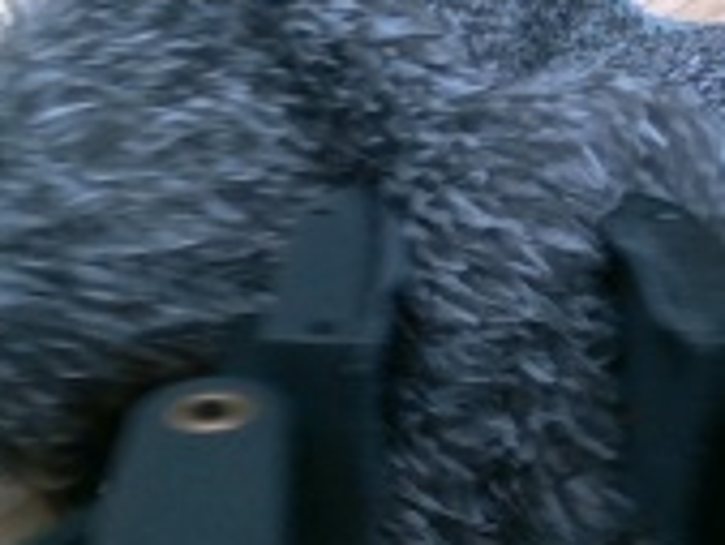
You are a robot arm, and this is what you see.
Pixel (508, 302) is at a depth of 94 millimetres.
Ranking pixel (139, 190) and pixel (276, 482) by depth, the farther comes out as pixel (139, 190).
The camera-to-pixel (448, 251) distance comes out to 97 millimetres.
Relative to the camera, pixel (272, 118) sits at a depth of 105 millimetres.
